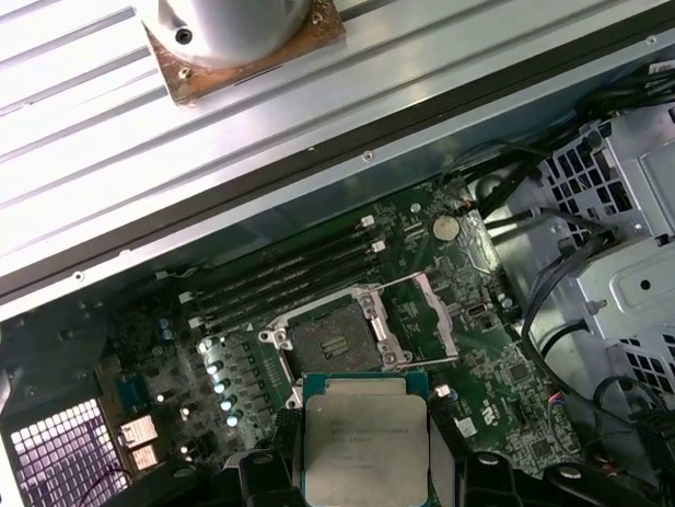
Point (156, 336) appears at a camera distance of 34 cm.
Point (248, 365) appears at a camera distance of 32 cm.
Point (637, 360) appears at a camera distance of 32 cm.
